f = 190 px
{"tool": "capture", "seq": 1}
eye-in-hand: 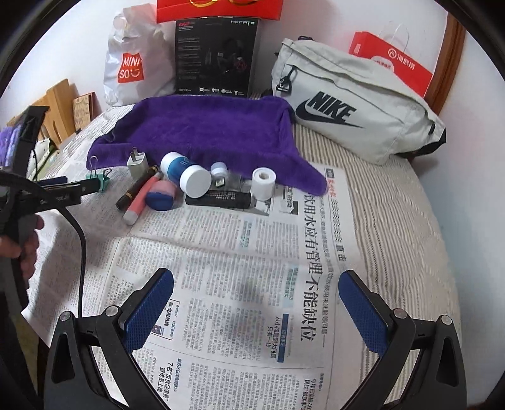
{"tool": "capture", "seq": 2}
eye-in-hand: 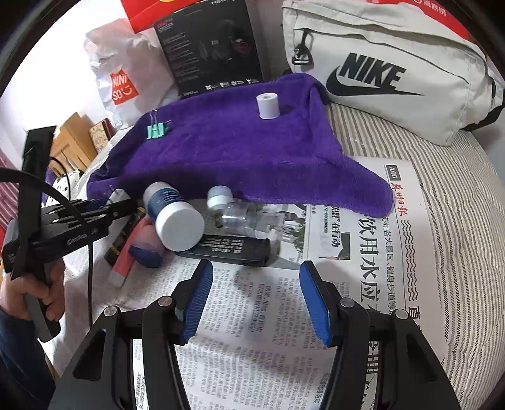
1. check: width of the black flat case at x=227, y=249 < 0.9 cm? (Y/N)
N
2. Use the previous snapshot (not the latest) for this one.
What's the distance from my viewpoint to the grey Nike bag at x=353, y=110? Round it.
roughly 30 cm
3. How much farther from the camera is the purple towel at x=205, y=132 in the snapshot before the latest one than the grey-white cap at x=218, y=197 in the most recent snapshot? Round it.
16 cm
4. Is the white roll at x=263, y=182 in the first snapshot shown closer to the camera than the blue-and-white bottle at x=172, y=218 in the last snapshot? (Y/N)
N
